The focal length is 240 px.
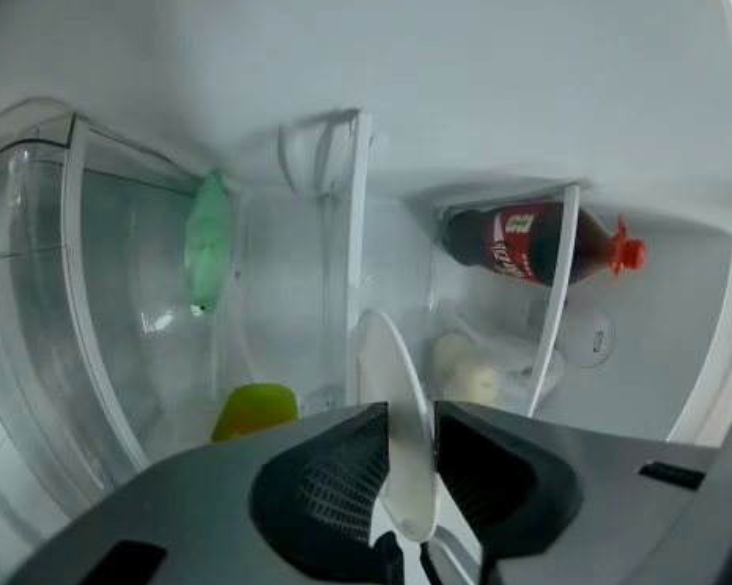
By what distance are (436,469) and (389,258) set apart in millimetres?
365

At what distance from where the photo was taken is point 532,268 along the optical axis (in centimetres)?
22.7

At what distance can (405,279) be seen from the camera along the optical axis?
1.450 feet

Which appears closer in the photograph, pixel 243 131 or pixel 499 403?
pixel 243 131

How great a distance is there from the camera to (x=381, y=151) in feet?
0.591

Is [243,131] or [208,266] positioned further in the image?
[208,266]

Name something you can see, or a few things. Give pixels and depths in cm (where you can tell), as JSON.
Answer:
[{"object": "plate", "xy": [394, 406]}, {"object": "cola bottle", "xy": [536, 239], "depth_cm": 21.2}]

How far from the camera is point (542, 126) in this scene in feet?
0.299

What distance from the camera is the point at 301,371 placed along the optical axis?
0.433m

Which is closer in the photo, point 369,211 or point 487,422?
point 487,422

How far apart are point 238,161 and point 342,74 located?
178 millimetres

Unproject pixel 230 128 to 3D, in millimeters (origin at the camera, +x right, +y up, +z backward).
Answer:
(-98, 111, -139)

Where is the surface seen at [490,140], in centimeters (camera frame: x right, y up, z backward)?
(7.9, 10.2, -12.6)

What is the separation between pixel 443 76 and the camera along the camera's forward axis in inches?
2.95

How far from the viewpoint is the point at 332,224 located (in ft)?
1.266

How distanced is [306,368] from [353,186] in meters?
0.383

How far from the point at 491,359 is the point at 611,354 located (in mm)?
206

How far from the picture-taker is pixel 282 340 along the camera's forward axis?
1.351 ft
